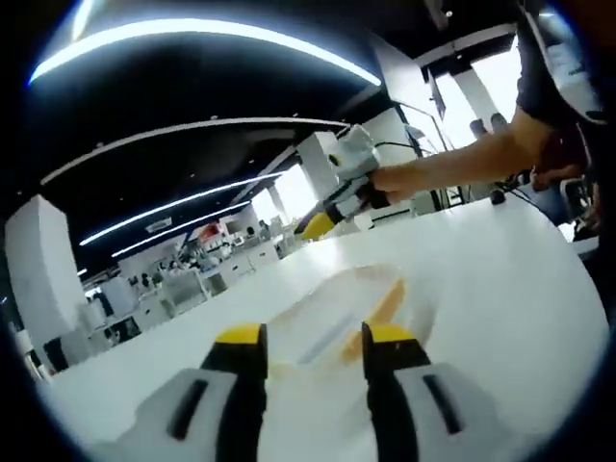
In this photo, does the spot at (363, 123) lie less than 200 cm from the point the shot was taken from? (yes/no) No
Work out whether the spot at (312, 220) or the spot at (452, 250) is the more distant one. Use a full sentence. In terms of distance to the camera, between the spot at (312, 220) and the spot at (452, 250) the larger belongs to the spot at (452, 250).
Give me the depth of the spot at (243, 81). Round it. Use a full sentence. In this image, the depth of the spot at (243, 81) is roughly 208 cm.
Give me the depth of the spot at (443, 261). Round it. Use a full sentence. The spot at (443, 261) sits 35 cm from the camera.
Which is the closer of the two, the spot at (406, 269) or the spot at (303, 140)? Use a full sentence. Of the spot at (406, 269) and the spot at (303, 140), the shallower in depth is the spot at (406, 269).
